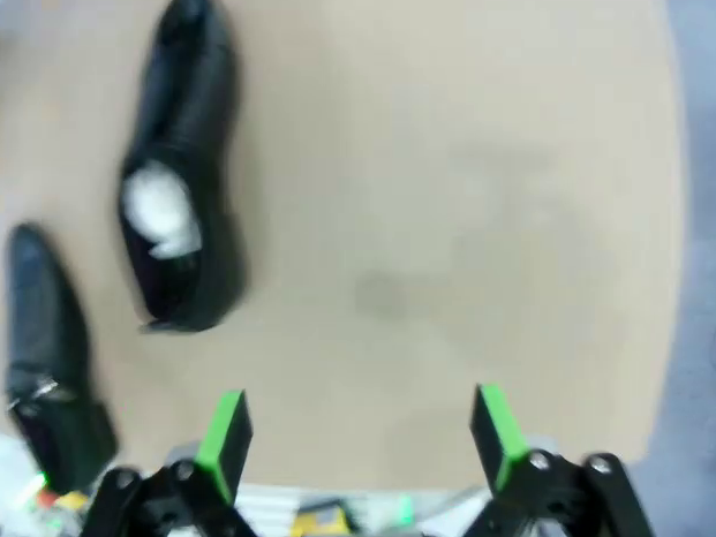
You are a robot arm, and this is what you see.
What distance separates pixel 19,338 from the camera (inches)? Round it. ~12 in
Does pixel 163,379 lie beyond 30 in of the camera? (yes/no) no
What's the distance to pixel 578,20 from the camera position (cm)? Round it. ~27 cm
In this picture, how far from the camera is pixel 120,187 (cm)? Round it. ~25 cm
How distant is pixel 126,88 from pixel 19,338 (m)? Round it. ~0.25 m
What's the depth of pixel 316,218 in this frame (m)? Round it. ~0.32 m
